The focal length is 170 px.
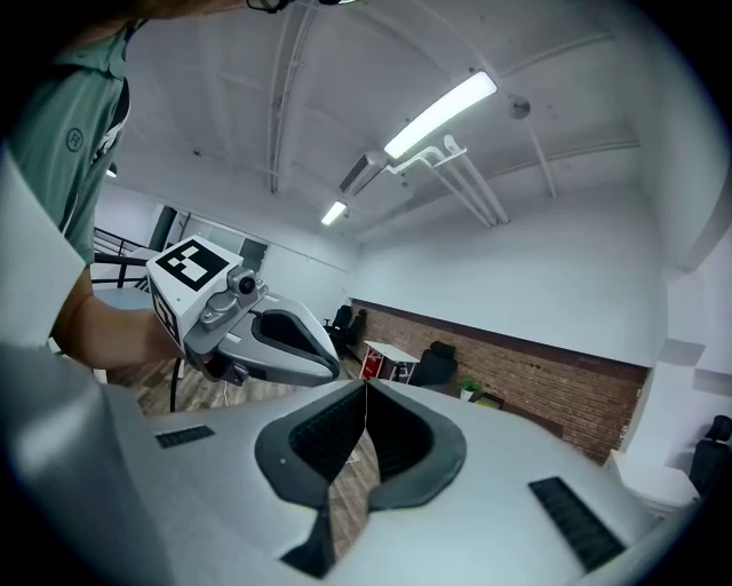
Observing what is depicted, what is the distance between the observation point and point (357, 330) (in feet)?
12.795

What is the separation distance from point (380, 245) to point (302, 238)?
198.5 centimetres

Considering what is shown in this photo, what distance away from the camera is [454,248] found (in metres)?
2.298

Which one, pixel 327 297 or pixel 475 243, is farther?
pixel 327 297

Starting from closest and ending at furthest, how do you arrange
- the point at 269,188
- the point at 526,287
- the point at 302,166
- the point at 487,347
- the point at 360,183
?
the point at 526,287
the point at 487,347
the point at 360,183
the point at 302,166
the point at 269,188

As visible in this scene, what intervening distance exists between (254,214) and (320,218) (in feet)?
5.503

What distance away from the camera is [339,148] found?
2093 mm

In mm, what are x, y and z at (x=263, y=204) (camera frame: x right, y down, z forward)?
(-2577, -2170, 3586)

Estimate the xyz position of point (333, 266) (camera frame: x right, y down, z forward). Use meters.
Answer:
(-0.955, -0.720, 4.582)

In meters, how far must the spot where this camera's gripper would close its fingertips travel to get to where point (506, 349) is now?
2.097

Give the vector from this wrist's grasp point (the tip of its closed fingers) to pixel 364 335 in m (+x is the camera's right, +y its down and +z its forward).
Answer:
(-0.092, 0.919, 3.698)

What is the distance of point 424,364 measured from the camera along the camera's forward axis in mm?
2094

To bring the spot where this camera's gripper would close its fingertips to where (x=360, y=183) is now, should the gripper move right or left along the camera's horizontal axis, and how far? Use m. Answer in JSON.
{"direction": "left", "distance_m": 0.094}

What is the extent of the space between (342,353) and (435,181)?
377.8cm

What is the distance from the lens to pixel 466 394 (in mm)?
1262

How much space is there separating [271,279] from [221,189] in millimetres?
2629

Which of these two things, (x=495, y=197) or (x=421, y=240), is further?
(x=421, y=240)

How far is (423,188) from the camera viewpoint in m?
2.336

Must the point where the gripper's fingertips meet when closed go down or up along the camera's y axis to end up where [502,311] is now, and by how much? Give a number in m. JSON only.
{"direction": "down", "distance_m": 0.149}

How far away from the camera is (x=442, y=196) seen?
7.080 feet

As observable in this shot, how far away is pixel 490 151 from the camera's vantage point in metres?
1.343

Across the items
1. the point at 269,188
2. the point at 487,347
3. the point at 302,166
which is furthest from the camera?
the point at 269,188

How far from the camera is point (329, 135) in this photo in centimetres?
189.7

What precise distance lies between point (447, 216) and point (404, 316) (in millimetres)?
1842

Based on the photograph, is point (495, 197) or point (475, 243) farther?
point (475, 243)

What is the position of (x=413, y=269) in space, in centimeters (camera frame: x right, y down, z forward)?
(77.6, -40.1, 292.3)

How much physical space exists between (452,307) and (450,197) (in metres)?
1.560
